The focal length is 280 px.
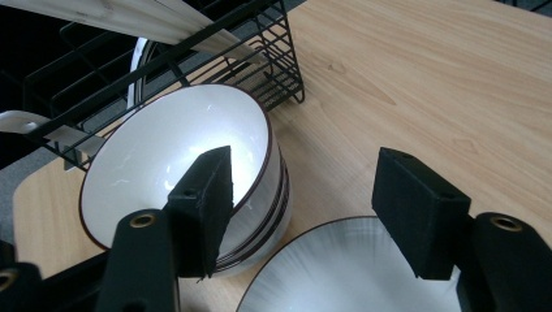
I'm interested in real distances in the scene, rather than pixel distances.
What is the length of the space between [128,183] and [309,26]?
319 millimetres

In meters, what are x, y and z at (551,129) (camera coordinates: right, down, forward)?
(0.231, -0.022, 0.236)

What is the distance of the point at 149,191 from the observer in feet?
0.636

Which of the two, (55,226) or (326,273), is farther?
(55,226)

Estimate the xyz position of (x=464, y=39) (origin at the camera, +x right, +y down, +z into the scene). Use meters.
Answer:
(0.211, -0.130, 0.314)

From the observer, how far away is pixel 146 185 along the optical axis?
0.193 m

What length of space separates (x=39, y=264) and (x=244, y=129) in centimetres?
26.5

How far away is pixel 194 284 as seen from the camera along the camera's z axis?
0.234m

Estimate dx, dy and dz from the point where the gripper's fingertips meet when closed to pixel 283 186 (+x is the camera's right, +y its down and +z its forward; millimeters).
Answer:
(-4, 12, 60)

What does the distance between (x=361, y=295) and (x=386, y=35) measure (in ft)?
0.978

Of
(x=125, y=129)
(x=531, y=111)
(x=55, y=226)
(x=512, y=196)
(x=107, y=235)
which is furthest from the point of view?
(x=55, y=226)

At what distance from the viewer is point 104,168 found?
0.577ft

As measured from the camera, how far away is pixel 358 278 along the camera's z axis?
0.640 ft

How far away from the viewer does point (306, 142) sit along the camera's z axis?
286 millimetres

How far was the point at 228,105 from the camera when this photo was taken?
7.34 inches

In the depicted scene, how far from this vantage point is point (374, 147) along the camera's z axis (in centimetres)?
26.5

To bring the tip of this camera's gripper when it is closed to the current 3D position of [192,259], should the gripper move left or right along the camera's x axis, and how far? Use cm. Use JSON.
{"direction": "left", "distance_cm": 3.1}

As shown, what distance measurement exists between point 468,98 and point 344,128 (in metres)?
0.121

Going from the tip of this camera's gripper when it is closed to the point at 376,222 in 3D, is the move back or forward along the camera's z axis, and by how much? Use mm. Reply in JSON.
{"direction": "forward", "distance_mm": 78}

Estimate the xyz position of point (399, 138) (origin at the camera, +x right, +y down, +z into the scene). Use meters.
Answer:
(0.116, -0.016, 0.264)

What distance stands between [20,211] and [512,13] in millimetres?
607

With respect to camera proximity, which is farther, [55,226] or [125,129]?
[55,226]

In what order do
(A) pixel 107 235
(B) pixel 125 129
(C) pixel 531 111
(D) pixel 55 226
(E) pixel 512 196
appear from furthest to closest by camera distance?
(D) pixel 55 226 → (C) pixel 531 111 → (E) pixel 512 196 → (B) pixel 125 129 → (A) pixel 107 235

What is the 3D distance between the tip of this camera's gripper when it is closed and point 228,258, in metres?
0.077

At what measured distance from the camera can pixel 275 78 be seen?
329mm

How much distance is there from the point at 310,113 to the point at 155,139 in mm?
166

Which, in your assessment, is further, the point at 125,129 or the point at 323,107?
the point at 323,107
